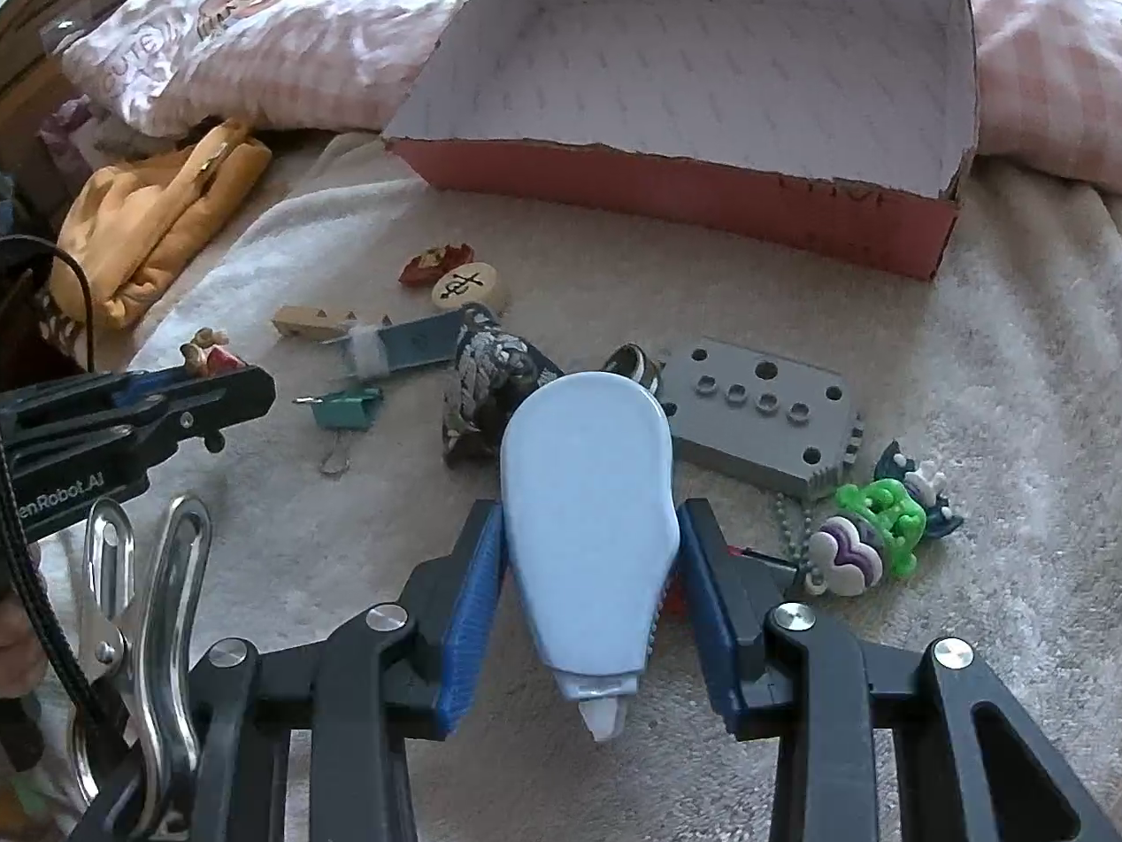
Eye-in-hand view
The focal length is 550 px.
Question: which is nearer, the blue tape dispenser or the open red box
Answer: The blue tape dispenser.

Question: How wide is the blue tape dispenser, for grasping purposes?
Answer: 35 mm.

